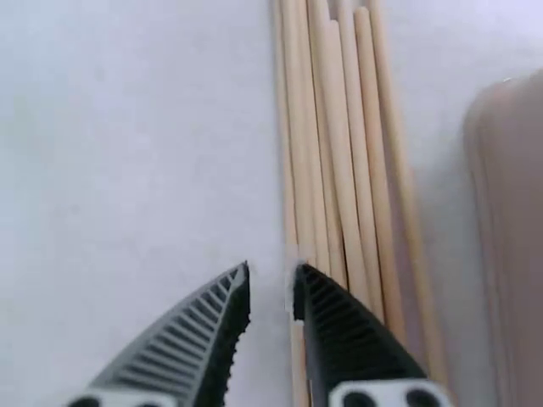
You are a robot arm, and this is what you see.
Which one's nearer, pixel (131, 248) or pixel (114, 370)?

Pixel (114, 370).

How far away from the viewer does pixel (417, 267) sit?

Approx. 0.139 metres.

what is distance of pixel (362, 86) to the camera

Approx. 0.144 metres.

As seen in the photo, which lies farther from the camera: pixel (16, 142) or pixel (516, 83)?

Pixel (16, 142).

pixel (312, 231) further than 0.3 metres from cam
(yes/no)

No.

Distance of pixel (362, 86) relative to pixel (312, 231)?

Approx. 0.058 metres.

